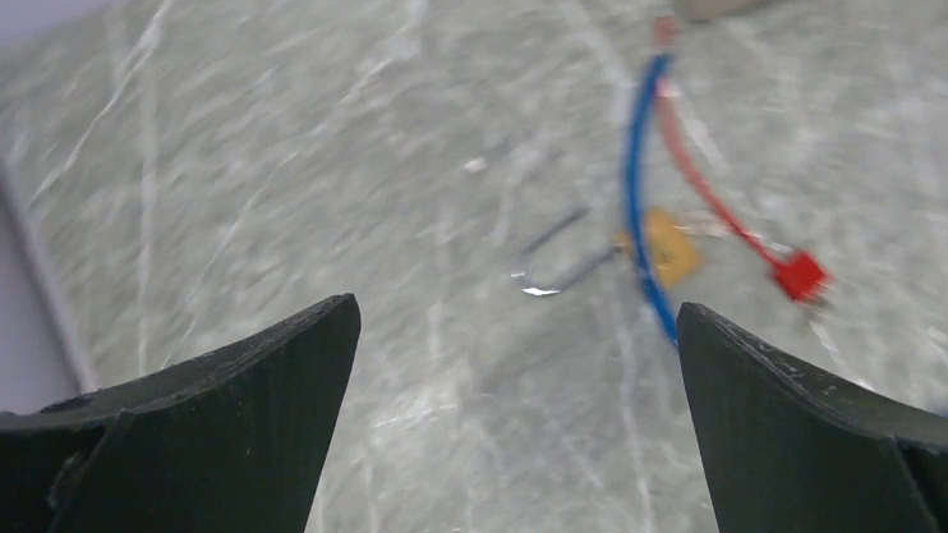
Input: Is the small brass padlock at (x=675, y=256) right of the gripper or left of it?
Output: right
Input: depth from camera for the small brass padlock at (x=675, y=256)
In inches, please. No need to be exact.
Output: 17 in
